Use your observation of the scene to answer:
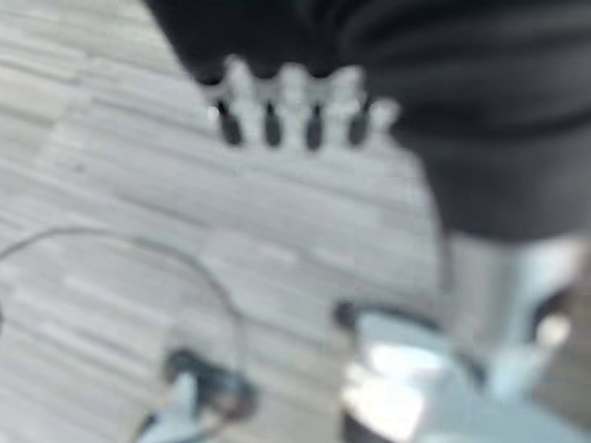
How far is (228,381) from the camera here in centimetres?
59.0

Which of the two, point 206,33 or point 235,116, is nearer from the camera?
point 206,33

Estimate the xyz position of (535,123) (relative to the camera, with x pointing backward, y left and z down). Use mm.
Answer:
(-109, -88, -44)

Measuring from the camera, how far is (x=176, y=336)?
0.609 metres

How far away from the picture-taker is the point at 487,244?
0.544 feet

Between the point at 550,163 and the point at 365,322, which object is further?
the point at 365,322

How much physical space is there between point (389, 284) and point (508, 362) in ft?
1.087

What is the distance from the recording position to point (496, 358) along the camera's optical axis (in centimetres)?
24.2

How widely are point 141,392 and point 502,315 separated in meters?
0.670

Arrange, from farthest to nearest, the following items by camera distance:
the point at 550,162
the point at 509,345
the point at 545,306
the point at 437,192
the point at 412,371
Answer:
the point at 412,371 > the point at 509,345 > the point at 545,306 > the point at 437,192 > the point at 550,162

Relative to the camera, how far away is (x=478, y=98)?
0.108m

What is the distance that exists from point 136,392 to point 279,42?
719mm

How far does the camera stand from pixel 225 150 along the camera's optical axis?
0.631 metres

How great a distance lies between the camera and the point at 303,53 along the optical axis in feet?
0.302

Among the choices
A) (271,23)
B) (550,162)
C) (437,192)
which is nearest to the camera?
(271,23)

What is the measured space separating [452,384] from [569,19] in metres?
0.312

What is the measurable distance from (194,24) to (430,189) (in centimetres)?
12.9

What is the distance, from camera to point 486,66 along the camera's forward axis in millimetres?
96

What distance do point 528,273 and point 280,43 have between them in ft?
0.588

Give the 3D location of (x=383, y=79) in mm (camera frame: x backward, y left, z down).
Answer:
(-121, -34, -66)

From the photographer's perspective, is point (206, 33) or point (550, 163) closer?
point (206, 33)

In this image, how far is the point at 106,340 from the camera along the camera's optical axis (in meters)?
0.617

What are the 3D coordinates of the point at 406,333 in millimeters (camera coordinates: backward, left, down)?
(-310, -112, 102)
